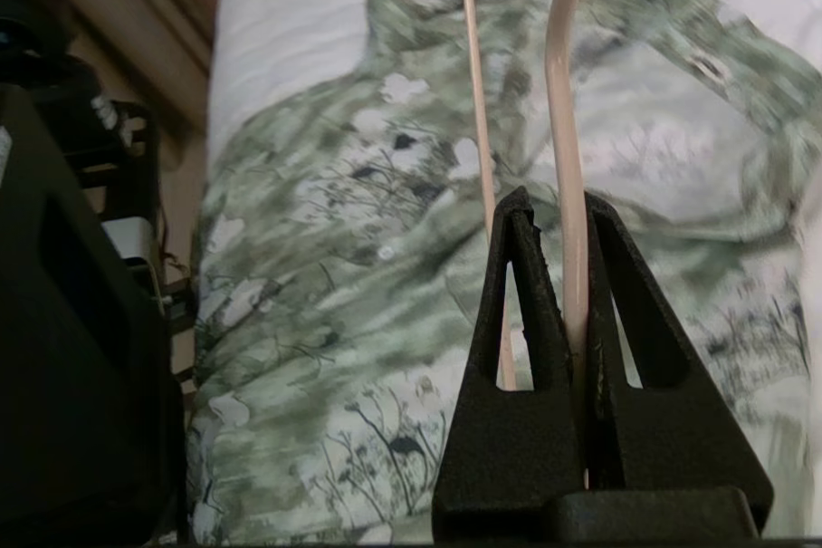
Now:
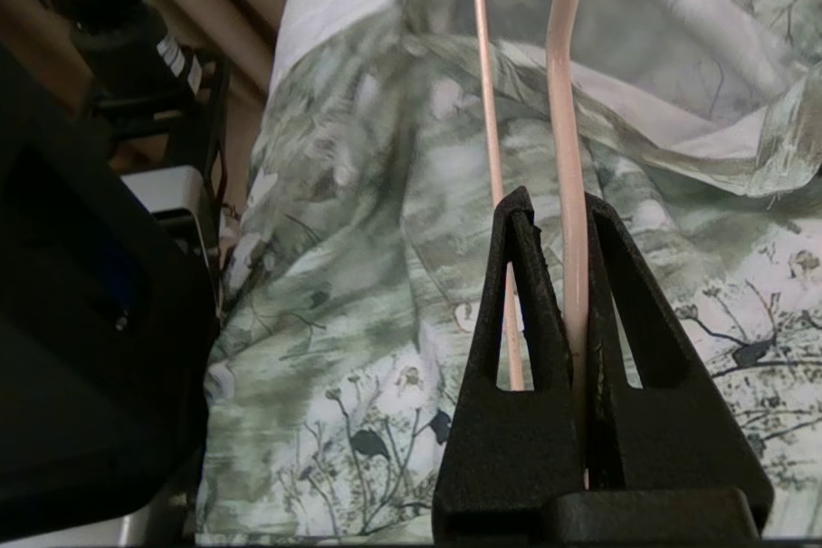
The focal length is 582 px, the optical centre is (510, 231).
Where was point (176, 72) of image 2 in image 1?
[108, 126]
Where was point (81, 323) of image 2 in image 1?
[94, 362]
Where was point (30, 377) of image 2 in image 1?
[52, 415]
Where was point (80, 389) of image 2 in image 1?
[94, 427]
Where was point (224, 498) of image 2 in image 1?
[253, 513]
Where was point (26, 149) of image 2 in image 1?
[51, 194]
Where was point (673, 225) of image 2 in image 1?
hidden
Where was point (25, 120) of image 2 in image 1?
[49, 168]
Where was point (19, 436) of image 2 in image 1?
[12, 485]
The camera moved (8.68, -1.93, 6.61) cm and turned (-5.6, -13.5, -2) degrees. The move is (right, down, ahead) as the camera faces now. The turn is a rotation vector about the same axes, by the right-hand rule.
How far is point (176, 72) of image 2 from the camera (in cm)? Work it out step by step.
Same point in image 1: (108, 126)
Lens distortion: small
With the camera's turn undone = (108, 126) rotated by (5.6, 13.5, 2) degrees = (283, 72)
Shift in x = 283 - 176 = 107 px
Pixels from centre = 283 - 510 = -227 px
Depth = (focal length * move right - pixels from centre * move ahead) / shift = (582 * 8.68 - (-227) * 6.61) / 107 = (5051.76 - (-1500.47)) / 107 = 6552.23 / 107 = 61.2 cm
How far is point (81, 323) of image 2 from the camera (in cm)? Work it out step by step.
Same point in image 1: (94, 362)
Lens distortion: small
With the camera's turn undone = (94, 362) rotated by (5.6, 13.5, 2) degrees = (276, 281)
Shift in x = 276 - 81 = 195 px
Pixels from centre = 276 - 510 = -234 px
Depth = (focal length * move right - pixels from centre * move ahead) / shift = (582 * 8.68 - (-234) * 6.61) / 195 = (5051.76 - (-1546.74)) / 195 = 6598.5 / 195 = 33.8 cm
